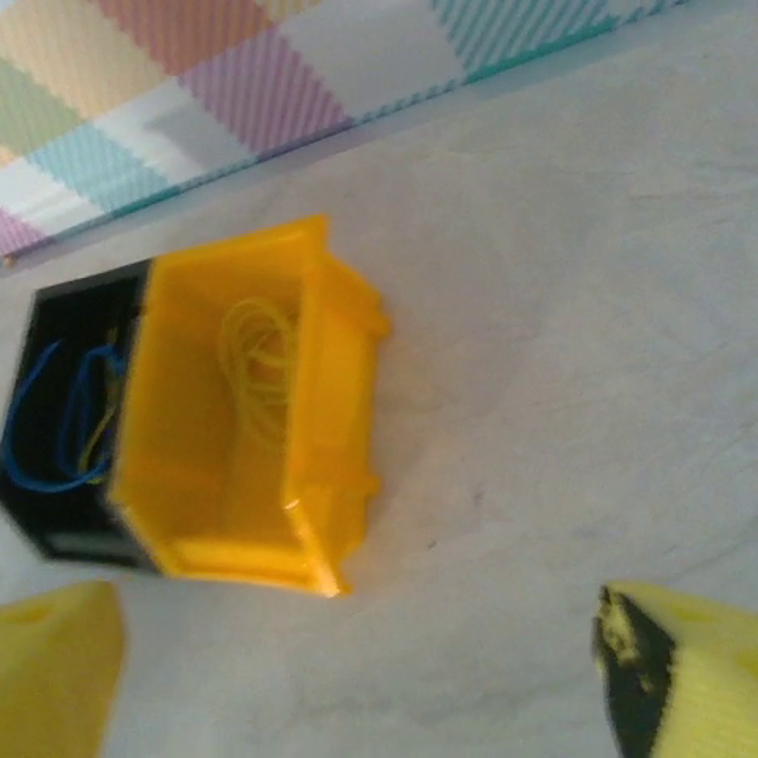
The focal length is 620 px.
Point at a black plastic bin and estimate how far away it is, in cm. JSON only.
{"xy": [63, 537], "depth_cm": 39.2}
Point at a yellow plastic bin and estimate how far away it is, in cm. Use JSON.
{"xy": [345, 414], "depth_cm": 31.5}
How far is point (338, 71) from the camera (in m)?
0.403
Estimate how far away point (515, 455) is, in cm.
30.0
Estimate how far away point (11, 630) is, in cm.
7.5
